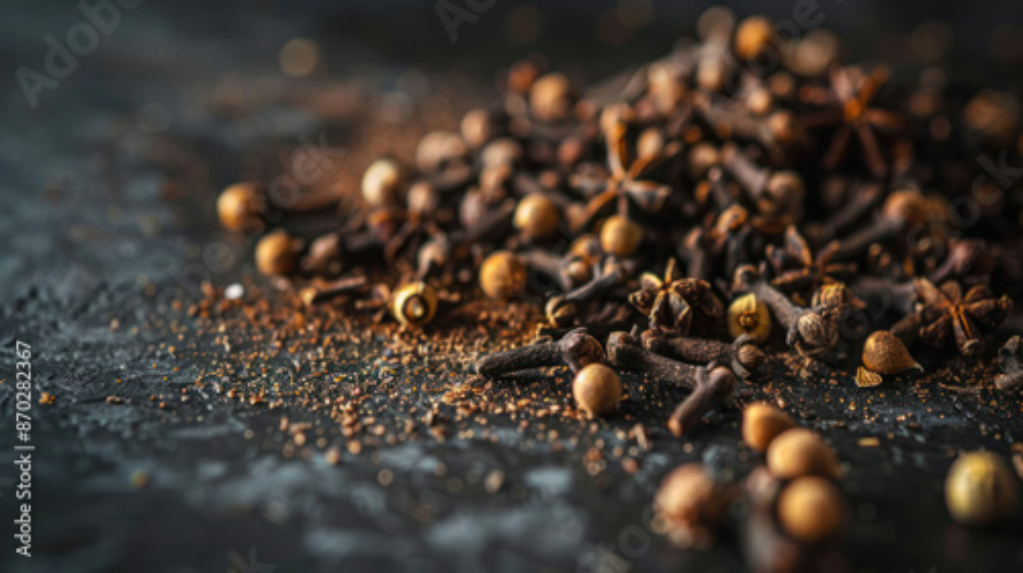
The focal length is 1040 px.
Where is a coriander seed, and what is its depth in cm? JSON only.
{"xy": [811, 508], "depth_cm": 8.1}
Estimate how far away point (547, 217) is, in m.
0.124
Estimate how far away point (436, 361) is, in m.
0.111
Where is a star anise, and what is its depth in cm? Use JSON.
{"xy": [852, 117], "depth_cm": 13.3}
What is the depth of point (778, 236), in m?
0.120
